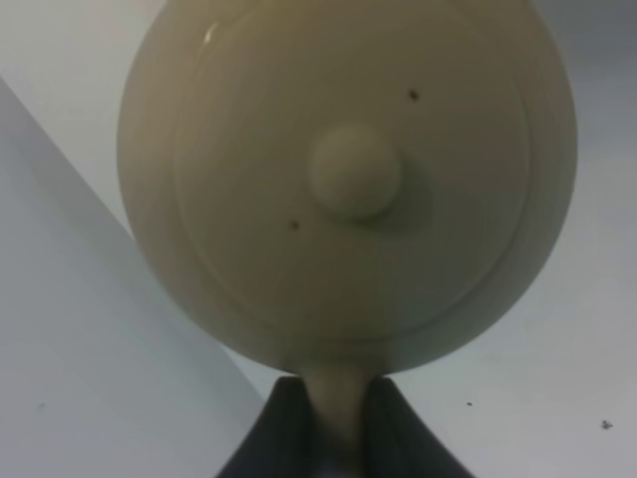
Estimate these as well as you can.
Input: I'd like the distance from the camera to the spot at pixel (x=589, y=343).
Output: 9.5 inches.
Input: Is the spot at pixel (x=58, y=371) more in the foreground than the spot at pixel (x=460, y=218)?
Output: No.
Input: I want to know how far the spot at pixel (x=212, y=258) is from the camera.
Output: 4.2 inches.
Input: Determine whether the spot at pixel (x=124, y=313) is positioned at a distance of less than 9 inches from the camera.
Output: No.
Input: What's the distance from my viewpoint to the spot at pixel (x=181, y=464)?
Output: 15.5 inches.
